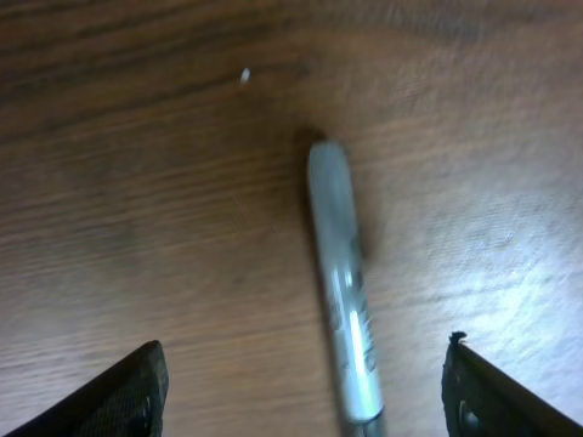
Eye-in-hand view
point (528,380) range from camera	13.0cm
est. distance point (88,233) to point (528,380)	15.0cm
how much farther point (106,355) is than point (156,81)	2.8cm
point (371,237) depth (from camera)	11.5cm
